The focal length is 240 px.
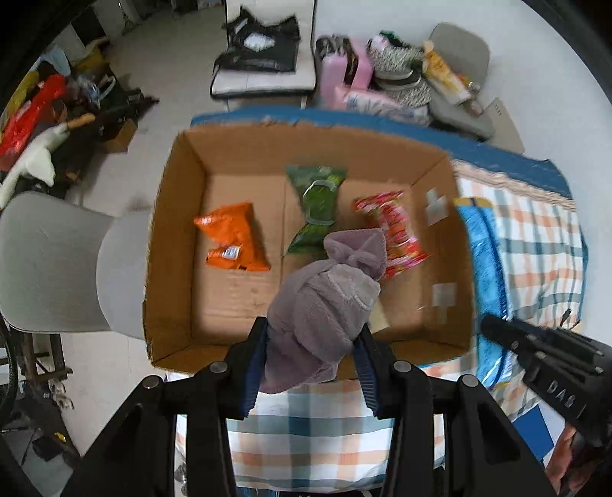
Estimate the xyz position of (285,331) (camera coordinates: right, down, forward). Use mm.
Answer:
(-11, 34, 111)

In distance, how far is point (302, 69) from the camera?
72.1 centimetres

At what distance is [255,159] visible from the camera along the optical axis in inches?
10.95

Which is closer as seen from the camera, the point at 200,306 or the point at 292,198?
the point at 200,306

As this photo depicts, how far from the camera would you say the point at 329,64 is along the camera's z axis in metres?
0.71

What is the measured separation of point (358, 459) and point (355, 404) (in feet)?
0.36

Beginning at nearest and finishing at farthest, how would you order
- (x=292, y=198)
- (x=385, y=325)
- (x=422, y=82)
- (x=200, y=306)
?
(x=385, y=325) → (x=200, y=306) → (x=292, y=198) → (x=422, y=82)

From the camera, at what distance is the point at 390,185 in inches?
13.04

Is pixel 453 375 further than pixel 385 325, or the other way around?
pixel 453 375

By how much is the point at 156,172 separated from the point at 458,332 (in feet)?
4.64

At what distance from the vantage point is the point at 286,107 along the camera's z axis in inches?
13.71

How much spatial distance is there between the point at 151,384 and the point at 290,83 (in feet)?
3.19

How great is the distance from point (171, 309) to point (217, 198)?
0.16m

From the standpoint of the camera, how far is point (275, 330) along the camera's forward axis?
114mm

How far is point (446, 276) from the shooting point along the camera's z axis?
259mm

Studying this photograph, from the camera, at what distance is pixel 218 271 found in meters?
0.29

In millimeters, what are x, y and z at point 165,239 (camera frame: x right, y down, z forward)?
(-147, -22, 210)
